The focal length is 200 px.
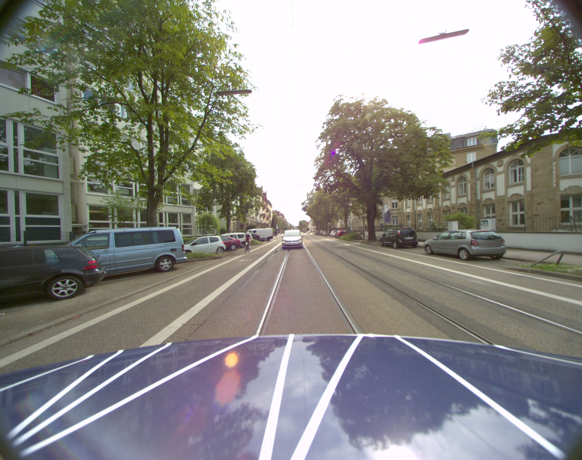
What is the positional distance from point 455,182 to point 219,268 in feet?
90.8

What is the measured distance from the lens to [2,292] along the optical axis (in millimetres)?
4677

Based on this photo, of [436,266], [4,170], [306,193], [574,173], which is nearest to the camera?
[436,266]

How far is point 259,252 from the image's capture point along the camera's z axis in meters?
17.3

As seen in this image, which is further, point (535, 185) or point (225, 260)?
point (535, 185)

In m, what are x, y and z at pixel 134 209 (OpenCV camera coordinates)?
(-12.67, -1.85, 16.38)

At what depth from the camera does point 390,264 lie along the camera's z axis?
9494 millimetres

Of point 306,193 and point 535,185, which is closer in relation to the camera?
point 535,185

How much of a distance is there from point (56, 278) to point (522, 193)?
2816 centimetres

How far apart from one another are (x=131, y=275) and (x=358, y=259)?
11.1m

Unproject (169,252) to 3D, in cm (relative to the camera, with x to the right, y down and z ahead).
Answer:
(-534, 87, 888)

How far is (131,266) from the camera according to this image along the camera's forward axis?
314 inches

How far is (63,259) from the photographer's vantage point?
5443 millimetres

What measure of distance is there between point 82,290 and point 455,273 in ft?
38.4

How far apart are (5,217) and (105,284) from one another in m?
9.01

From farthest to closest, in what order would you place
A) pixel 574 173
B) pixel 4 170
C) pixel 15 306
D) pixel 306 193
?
pixel 306 193, pixel 574 173, pixel 4 170, pixel 15 306

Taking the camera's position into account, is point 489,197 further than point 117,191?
Yes

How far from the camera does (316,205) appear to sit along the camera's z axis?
171 ft

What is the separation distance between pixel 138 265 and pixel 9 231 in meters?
9.11

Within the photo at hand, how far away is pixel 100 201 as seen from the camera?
16908mm

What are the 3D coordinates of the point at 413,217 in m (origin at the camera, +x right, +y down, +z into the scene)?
(19.41, -2.39, 32.80)

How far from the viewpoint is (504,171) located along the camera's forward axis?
720 inches

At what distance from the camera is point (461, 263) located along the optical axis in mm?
9703
